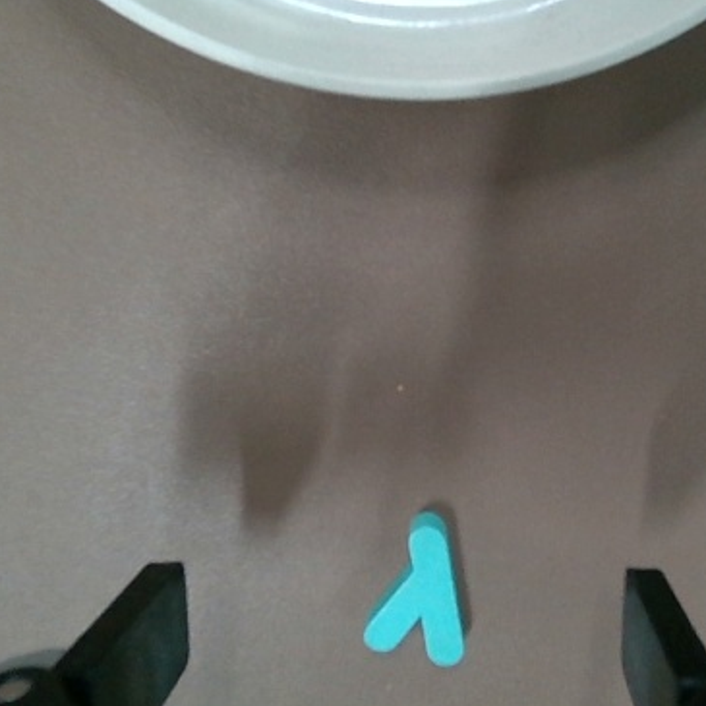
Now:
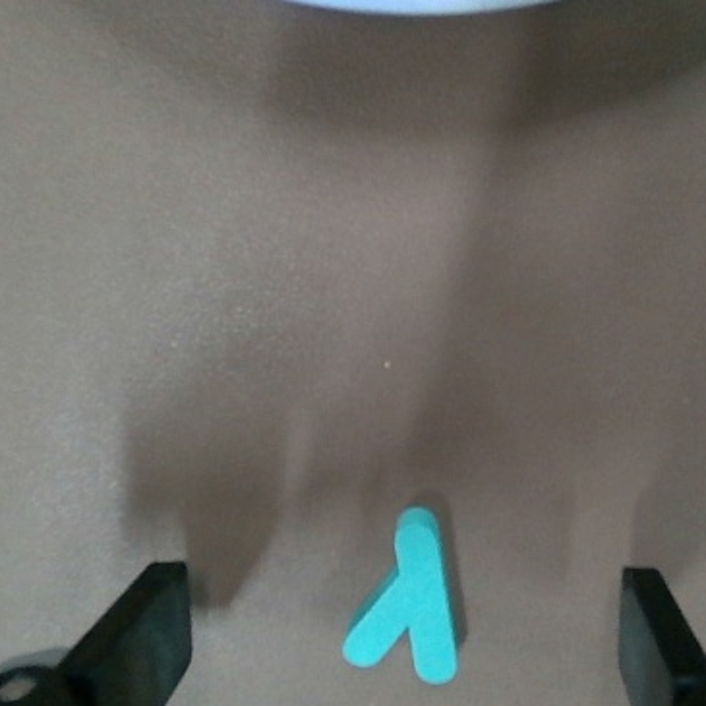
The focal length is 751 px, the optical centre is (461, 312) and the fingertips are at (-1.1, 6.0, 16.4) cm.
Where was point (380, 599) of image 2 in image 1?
[396, 593]
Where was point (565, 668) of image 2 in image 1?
[566, 652]
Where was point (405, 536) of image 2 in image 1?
[417, 538]
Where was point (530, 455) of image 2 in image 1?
[529, 465]
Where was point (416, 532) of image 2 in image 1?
[428, 534]
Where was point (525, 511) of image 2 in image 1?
[524, 513]
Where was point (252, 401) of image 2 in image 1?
[280, 421]
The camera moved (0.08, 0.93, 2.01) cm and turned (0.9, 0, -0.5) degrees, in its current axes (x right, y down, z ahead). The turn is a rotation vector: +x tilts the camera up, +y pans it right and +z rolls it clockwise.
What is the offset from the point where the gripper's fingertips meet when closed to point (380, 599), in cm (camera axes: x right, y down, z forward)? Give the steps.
Same point in image 1: (396, 593)
Lens distortion: small
Without the rotation = (396, 593) rotated by (-0.9, 0, 0.5) degrees = (393, 606)
Parallax in x = 393 − 380 = 13 px
Pixels from centre = 393 − 461 = -68 px
Depth = (focal length × move right − pixels from centre × move ahead) ÷ parallax = (751 × 0.08 − (-68) × 2.01) ÷ 13 = (60.08 − (-136.68)) ÷ 13 = 196.76 ÷ 13 = 15.1 cm
Right of the camera = (x − centre x) × depth ÷ focal length = (380 − 461) × 15.1 ÷ 751 = -1.6 cm
Down from the camera = (y − centre y) × depth ÷ focal length = (599 − 312) × 15.1 ÷ 751 = 5.8 cm
From the fingertips = (right, down, depth) − fingertips = (-1.6, 5.8, 15.1) − (-1.1, 6.0, 16.4) = (-0.5, -0.2, -1.3) cm
Between the fingers? yes
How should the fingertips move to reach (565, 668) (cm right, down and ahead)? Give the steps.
Same point in image 1: (566, 652)
Lens distortion: small
Without the rotation = (566, 652) rotated by (-0.9, 0, 0.5) degrees = (564, 667)
Parallax in x = 564 − 565 = -1 px, too small to triangulate
Depth by eye ≈ 15.9 cm
Right of the camera = (x − centre x) × depth ÷ focal length = (565 − 461) × 15.9 ÷ 751 = 2.2 cm
Down from the camera = (y − centre y) × depth ÷ focal length = (668 − 312) × 15.9 ÷ 751 = 7.5 cm
From the fingertips = (right, down, depth) − fingertips = (2.2, 7.5, 15.9) − (-1.1, 6.0, 16.4) = (3.3, 1.5, -0.5) cm
Between the fingers? maybe
